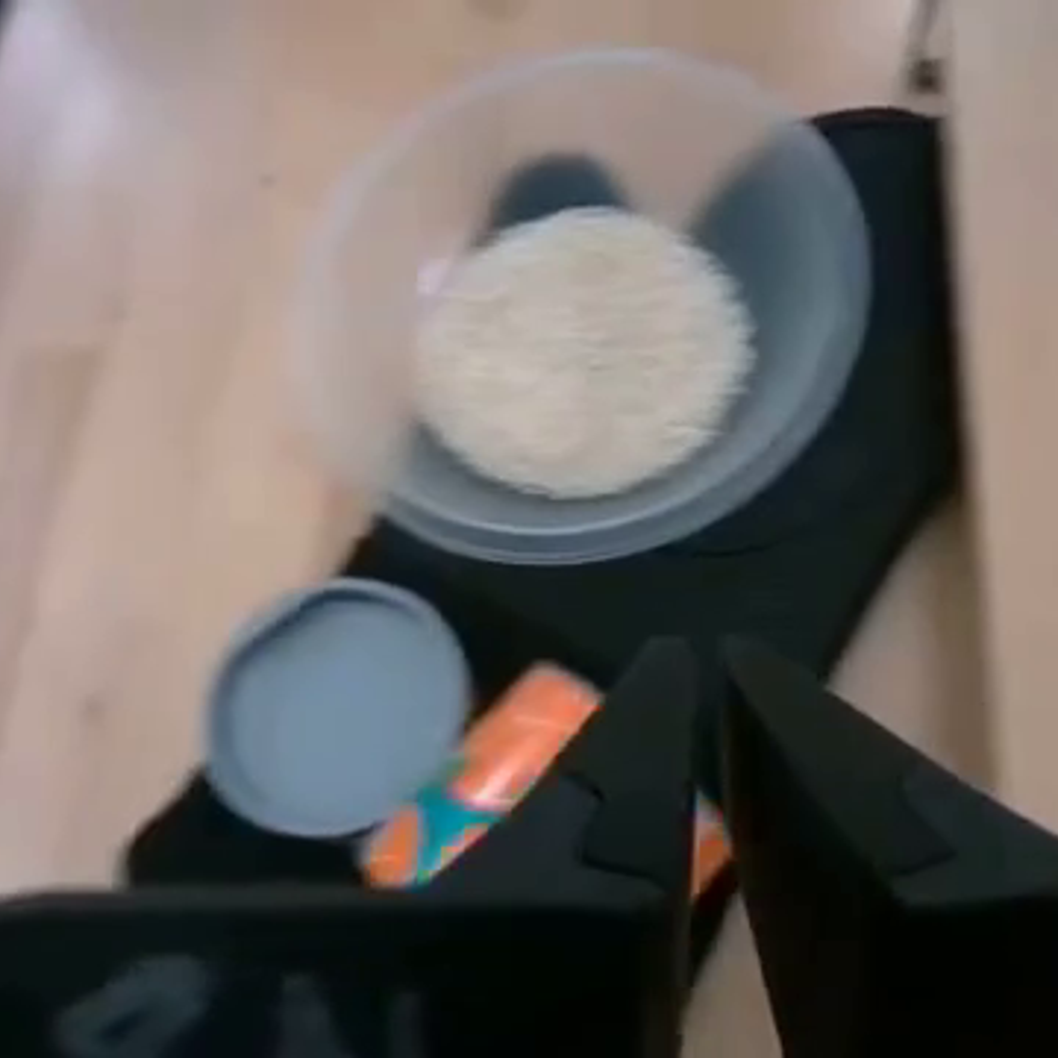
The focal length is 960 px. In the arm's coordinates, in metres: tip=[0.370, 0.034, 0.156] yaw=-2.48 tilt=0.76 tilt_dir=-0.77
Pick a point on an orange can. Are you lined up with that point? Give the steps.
Orange can: pixel (498, 771)
Spot straight below the gripper: (745, 823)
Error right in the picture ≈ -0.050 m
Error up in the picture ≈ 0.005 m
Picture right, in the arm's axes = (cos(yaw), sin(yaw)) = (cos(-2.48), sin(-2.48)) = (-0.789, -0.614)
Picture up, in the arm's axes = (-sin(yaw), cos(yaw)) = (0.614, -0.789)
Move = error right × picture right + error up × picture up = -0.050 × (-0.789, -0.614) + 0.005 × (0.614, -0.789) = (0.043, 0.027) m
New position = tip + move = (0.370, 0.034) + (0.043, 0.027) = (0.413, 0.061) m
Length of the move = √(0.043² + 0.027²) = 0.051 m
Lined up (within 0.02 m)? 0.051 ≥ 0.02, so no
